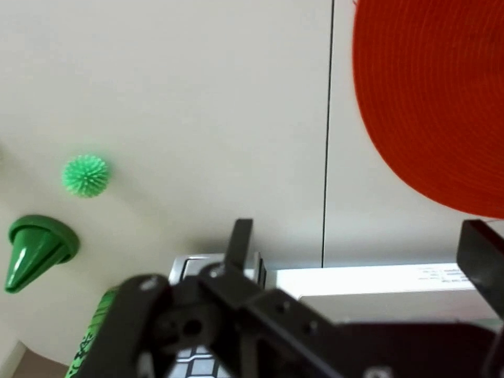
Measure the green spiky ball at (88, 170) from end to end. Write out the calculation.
Actual span ≈ 4.0 cm
Endpoints: (76, 195), (96, 155)
Span in the image = sqrt((96 - 76)^2 + (195 - 155)^2) = 45 px
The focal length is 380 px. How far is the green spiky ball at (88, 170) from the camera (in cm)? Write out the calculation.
Distance from the camera = focal length * actual span / span in the image = 380 * 4.0 / 45 = 33.8 cm
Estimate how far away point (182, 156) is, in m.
0.35
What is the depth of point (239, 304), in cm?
9.4
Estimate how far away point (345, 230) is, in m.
0.41
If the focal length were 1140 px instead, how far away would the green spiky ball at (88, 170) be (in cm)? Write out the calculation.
Distance from the camera = focal length * actual span / span in the image = 1140 * 4.0 / 45 = 101.3 cm
